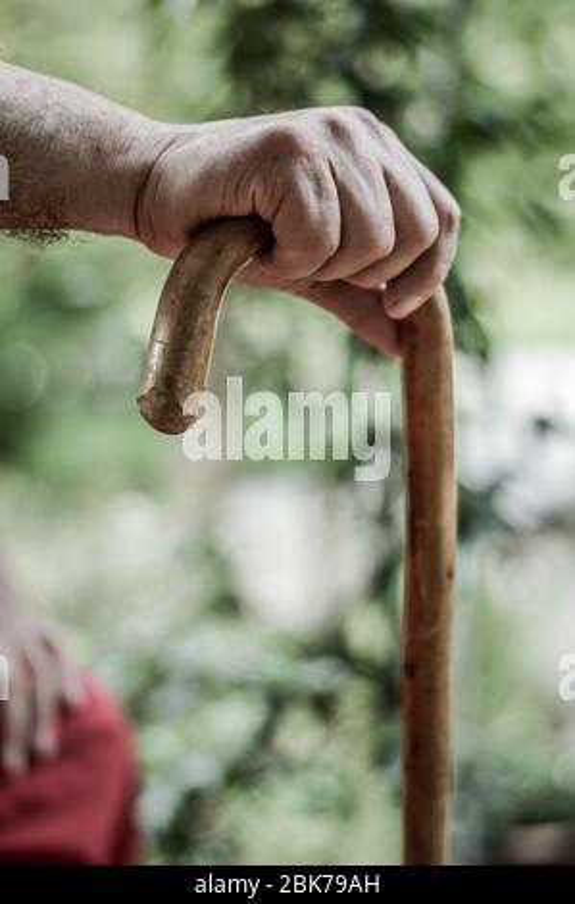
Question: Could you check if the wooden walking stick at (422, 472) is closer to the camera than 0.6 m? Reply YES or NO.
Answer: NO.

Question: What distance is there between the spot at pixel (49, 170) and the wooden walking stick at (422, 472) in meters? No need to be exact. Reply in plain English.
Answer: It comes to 0.18 m.

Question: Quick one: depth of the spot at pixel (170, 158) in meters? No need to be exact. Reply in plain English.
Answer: 0.74 m, roughly.

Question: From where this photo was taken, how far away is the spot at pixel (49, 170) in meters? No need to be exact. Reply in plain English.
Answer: Around 0.74 m.

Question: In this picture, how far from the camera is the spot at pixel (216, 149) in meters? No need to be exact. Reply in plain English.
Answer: The camera is 0.73 m from the spot at pixel (216, 149).

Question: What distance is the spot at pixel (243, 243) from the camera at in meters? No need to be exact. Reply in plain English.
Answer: The camera is 0.71 m from the spot at pixel (243, 243).

